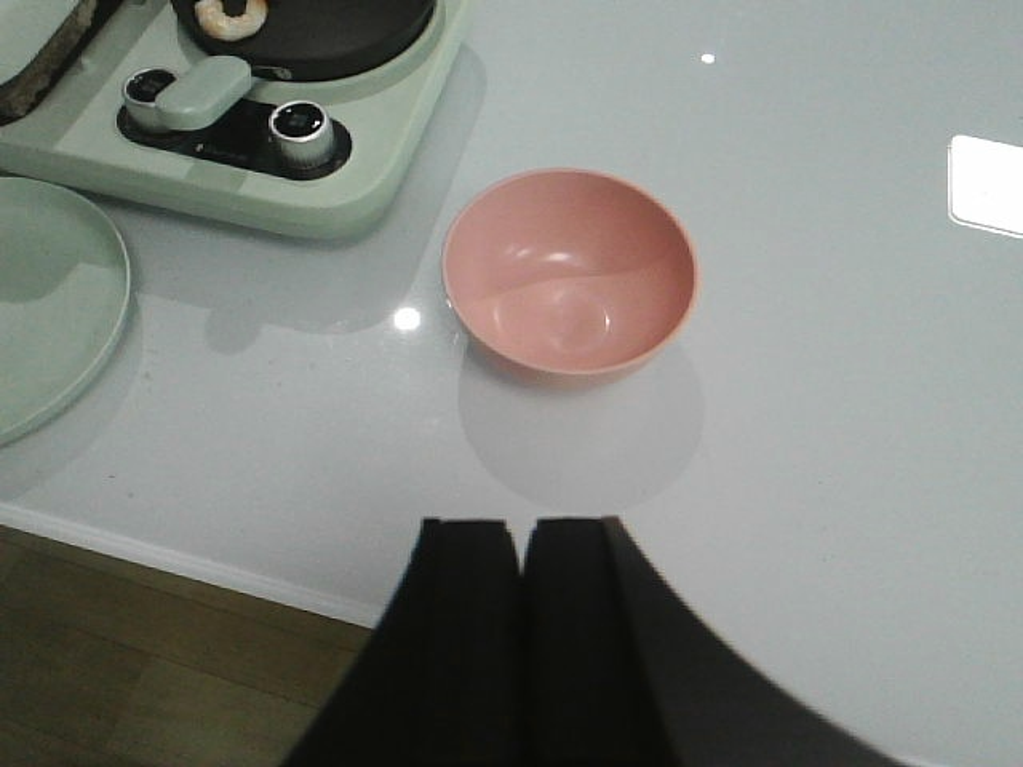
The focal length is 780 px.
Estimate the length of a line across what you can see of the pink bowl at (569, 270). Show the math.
Real size ≈ 13.2 cm
Edge pixels: (443, 272), (696, 272)
Size in the image = 696 − 443 = 253 px
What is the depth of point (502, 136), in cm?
53.3
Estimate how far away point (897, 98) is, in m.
0.56
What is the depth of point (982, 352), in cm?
45.6
